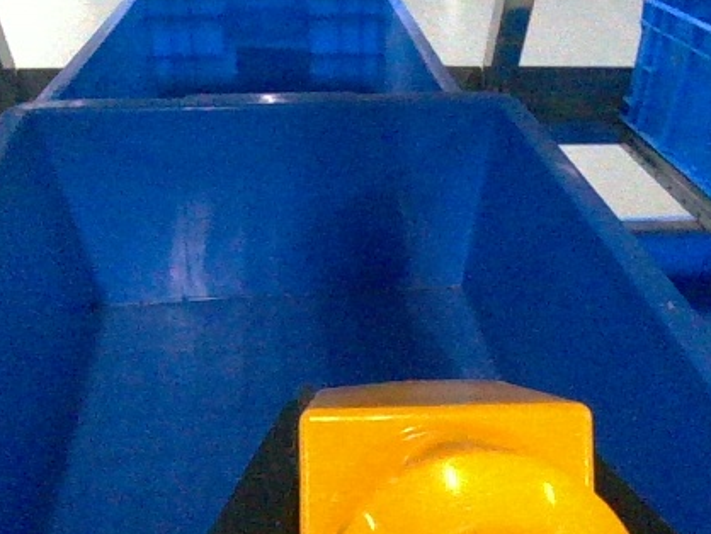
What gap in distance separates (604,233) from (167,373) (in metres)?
0.32

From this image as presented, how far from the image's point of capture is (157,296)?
56.1 centimetres

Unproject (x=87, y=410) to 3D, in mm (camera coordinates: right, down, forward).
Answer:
(-186, 100, 473)

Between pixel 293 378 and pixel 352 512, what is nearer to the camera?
pixel 352 512

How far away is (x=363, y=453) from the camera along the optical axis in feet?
0.23

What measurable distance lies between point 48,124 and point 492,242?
1.071 feet

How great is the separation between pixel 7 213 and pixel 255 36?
542 mm

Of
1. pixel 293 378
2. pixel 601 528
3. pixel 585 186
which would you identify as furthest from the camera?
pixel 293 378

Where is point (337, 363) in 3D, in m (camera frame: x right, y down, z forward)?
(-0.014, 0.072, 0.516)

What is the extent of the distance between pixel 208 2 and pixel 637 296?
0.71 metres

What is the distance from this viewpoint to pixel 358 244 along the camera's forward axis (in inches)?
21.89

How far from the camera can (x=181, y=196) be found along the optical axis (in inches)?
20.28

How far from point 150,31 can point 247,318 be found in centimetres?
49.0

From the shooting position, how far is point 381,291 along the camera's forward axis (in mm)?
579

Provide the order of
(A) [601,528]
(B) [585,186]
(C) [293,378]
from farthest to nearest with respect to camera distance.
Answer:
(C) [293,378], (B) [585,186], (A) [601,528]

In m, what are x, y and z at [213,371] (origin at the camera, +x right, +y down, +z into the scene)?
(-0.106, 0.077, 0.506)

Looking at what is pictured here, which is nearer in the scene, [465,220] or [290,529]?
[290,529]

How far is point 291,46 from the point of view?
34.74 inches

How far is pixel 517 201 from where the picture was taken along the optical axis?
1.540 ft

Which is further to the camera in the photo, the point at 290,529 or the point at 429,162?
the point at 429,162

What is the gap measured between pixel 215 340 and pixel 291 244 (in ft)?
0.32

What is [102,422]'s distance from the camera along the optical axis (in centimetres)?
46.6

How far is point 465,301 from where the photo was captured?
1.874 feet
